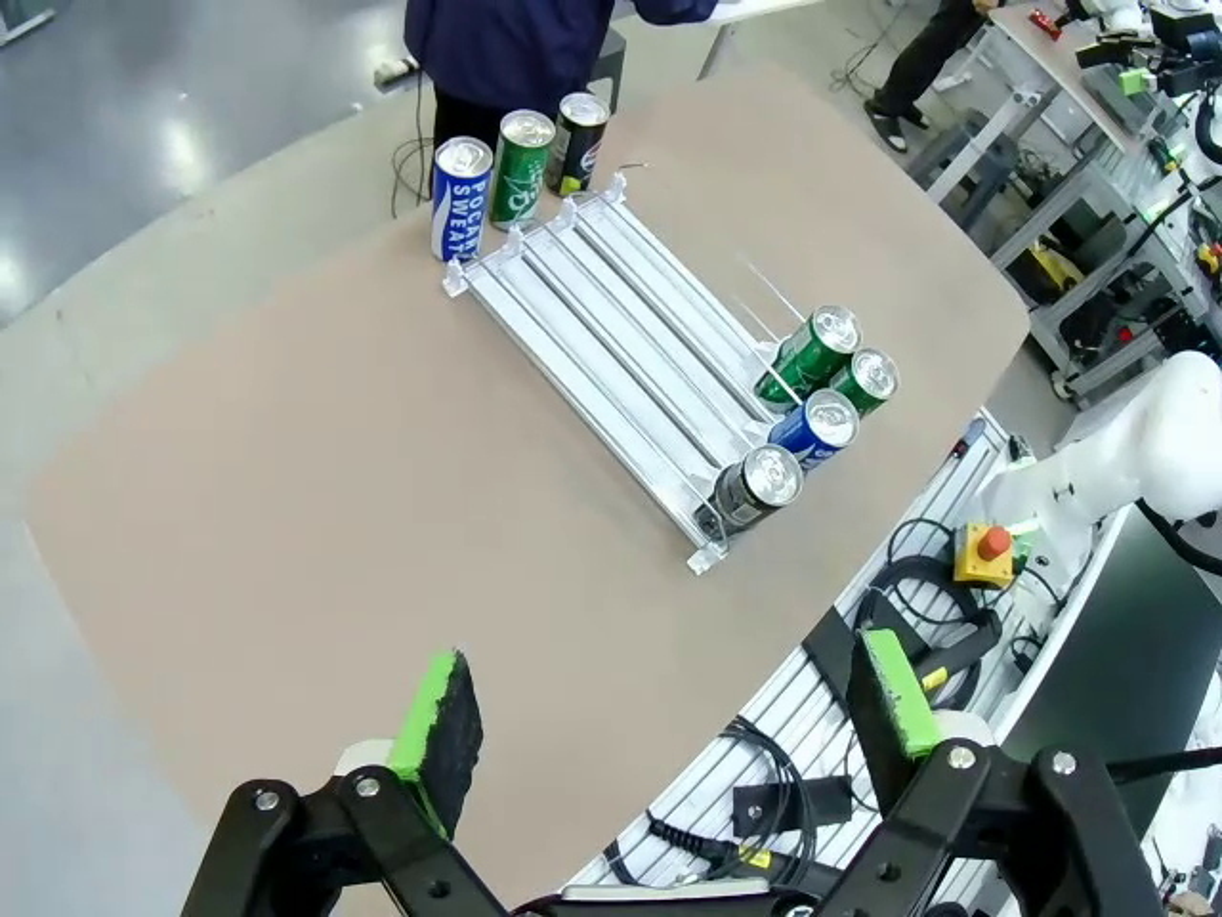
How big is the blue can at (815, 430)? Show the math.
Real size ≈ 6.5 cm
Opposite edges: (791, 450), (851, 402)
Size in the image = √((851 - 791)² + (450 - 402)²) = 77 px
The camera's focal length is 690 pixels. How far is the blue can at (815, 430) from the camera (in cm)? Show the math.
Distance = focal length · real size / size in the image = 690 · 6.5 / 77 = 58.2 cm
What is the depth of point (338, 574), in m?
0.551
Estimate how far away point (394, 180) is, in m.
1.775
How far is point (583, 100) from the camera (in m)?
0.660
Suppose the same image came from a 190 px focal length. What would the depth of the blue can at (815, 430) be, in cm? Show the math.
Distance = focal length · real size / size in the image = 190 · 6.5 / 77 = 16.0 cm
